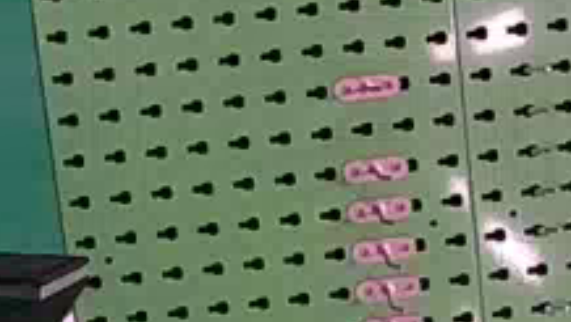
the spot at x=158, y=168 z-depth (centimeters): 78.9
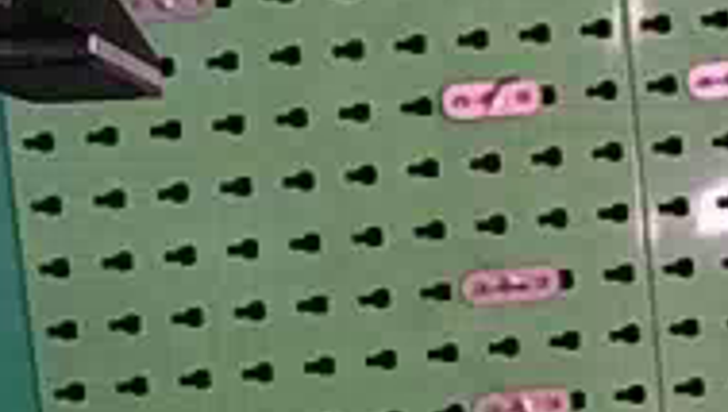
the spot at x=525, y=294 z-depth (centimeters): 73.6
